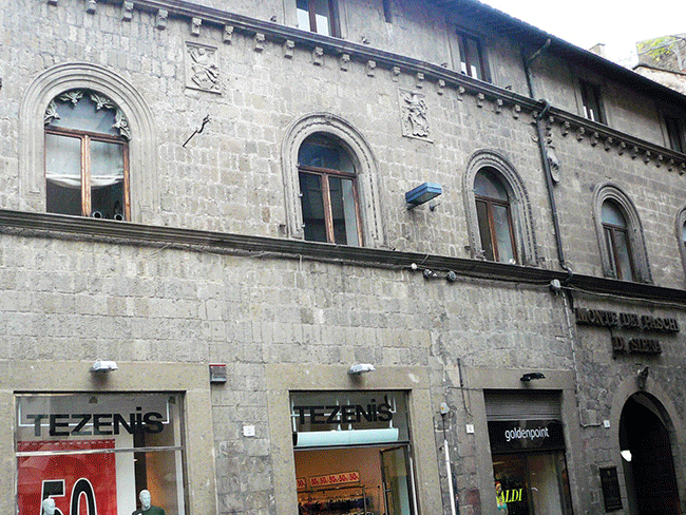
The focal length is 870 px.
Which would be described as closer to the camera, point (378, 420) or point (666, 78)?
point (378, 420)

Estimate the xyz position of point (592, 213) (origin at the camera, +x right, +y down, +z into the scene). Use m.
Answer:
(5.42, -0.95, 19.03)

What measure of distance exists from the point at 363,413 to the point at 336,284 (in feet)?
6.95

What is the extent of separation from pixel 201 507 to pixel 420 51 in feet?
31.7

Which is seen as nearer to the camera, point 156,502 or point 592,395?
point 156,502

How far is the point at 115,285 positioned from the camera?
38.4ft

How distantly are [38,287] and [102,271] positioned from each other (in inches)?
35.5

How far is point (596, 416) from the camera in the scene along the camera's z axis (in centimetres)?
1718

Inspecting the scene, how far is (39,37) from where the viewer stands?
12.2 meters

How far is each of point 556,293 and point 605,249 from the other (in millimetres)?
2561

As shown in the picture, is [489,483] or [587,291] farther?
[587,291]

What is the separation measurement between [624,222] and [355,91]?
8.17 meters

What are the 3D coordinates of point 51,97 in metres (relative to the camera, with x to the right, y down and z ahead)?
(-4.08, -2.24, 12.10)

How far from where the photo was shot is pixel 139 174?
12468 mm

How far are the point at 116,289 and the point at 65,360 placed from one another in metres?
1.21

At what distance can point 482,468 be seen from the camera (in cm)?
1476

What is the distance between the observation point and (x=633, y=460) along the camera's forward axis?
62.6ft

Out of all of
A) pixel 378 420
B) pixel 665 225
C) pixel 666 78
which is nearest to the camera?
pixel 378 420

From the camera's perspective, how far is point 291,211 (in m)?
13.8

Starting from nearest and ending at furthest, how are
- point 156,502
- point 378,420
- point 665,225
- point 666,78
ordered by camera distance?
point 156,502 → point 378,420 → point 665,225 → point 666,78

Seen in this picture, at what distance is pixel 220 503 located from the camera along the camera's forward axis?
38.6 ft

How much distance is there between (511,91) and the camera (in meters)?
18.1

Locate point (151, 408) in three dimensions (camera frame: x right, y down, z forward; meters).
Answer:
(-2.65, 2.10, 11.85)
